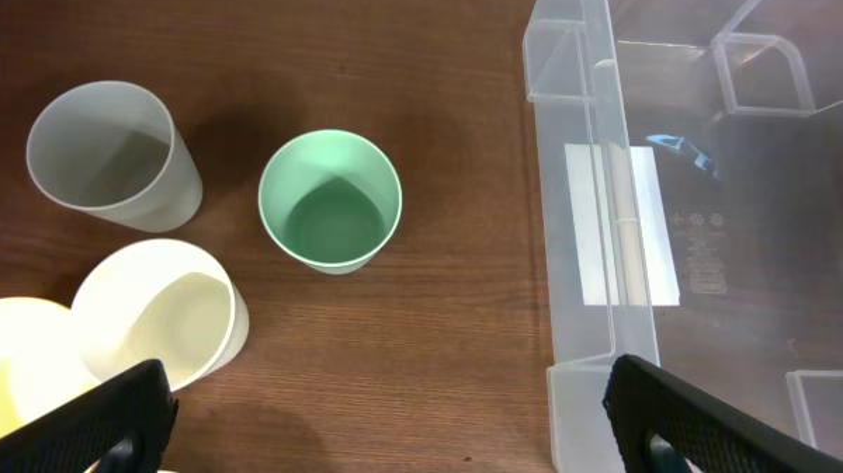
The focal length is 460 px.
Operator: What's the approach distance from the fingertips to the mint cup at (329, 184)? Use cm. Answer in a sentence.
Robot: Moving straight along its axis, the tool tip reaches the level of the mint cup at (329, 184) after 22.2 centimetres.
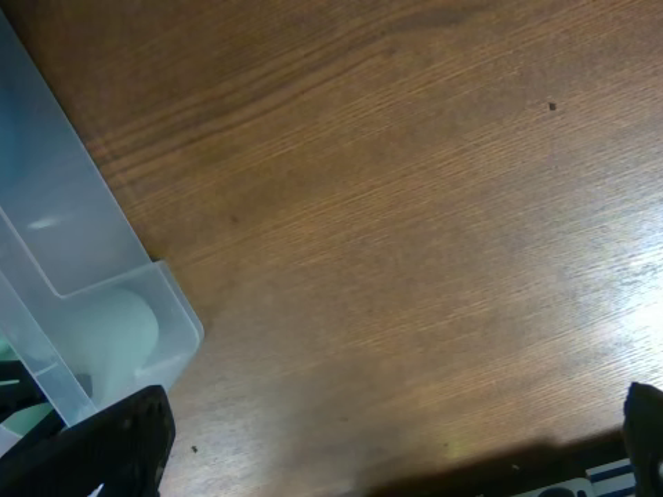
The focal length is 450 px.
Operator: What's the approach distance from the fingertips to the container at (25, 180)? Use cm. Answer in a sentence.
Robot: Moving straight along its axis, the tool tip reaches the level of the container at (25, 180) after 23.4 centimetres.
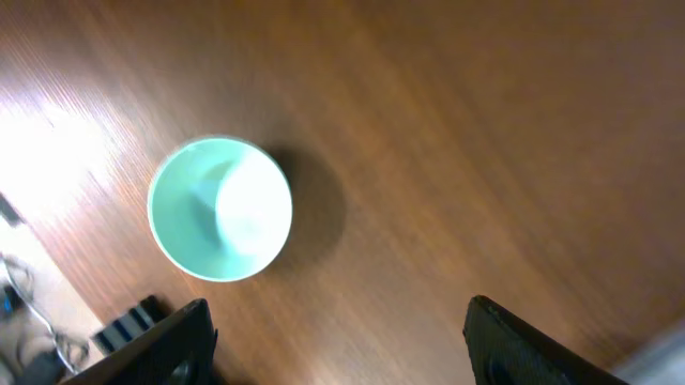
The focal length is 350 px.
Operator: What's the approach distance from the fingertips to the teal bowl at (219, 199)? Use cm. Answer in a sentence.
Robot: Moving straight along its axis, the tool tip reaches the level of the teal bowl at (219, 199) after 22.7 centimetres.
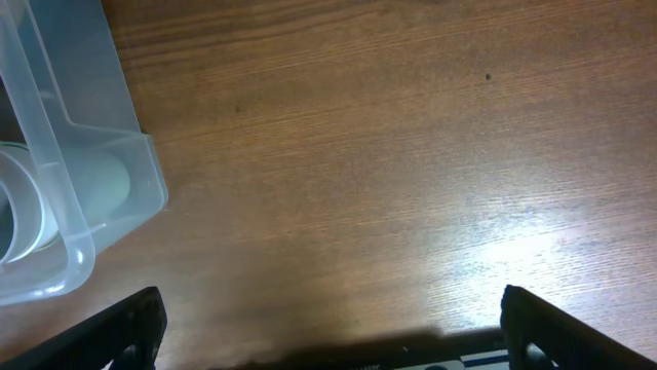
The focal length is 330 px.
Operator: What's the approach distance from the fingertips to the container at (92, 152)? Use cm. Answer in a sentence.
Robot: Moving straight along its axis, the tool tip reaches the level of the container at (92, 152) after 19.1 centimetres.
